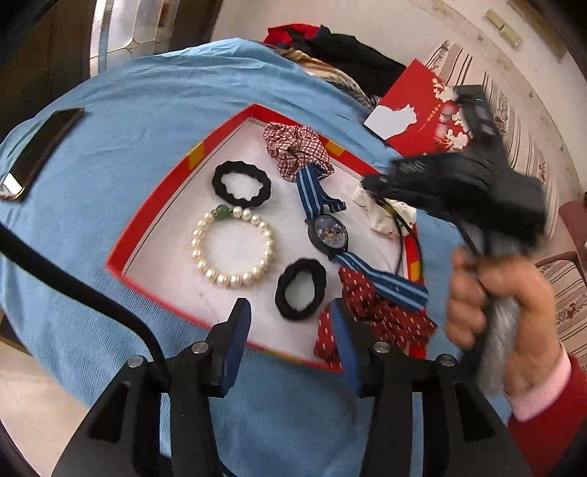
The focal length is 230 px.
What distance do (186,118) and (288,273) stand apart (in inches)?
9.25

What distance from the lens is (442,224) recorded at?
0.368m

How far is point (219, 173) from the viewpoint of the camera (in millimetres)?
192

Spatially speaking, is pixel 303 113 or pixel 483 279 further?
pixel 303 113

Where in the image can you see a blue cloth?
[147, 121]

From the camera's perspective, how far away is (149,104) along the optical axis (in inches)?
8.64

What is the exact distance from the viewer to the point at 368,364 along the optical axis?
6.9cm

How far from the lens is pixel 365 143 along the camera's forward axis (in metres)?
0.393

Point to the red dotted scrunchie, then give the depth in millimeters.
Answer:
[382,316], 162 millimeters

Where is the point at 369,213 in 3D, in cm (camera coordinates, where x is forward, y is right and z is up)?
(25.1, 9.1, 3.8)

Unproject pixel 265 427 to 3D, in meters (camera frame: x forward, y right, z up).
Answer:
(0.116, -0.018, -0.124)

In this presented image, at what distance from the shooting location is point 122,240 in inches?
4.52

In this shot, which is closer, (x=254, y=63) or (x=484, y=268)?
(x=484, y=268)

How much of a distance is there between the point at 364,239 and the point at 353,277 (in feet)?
0.270

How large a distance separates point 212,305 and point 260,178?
125 millimetres

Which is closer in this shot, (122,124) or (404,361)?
(404,361)

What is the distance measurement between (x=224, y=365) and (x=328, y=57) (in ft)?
2.526

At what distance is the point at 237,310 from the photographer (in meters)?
0.105

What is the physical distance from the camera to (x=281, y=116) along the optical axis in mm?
261

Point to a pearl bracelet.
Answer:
[233,251]
